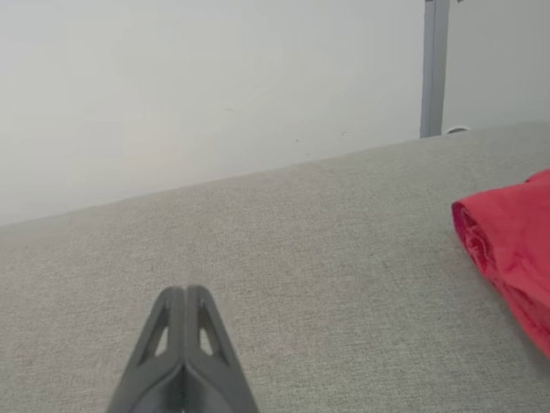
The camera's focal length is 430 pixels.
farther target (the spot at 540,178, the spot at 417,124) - The spot at 417,124.
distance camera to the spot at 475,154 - 0.412 m.
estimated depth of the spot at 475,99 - 0.656 m.
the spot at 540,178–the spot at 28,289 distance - 0.356 m.
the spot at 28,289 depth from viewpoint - 0.310 m.
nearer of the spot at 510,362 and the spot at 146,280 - The spot at 510,362.
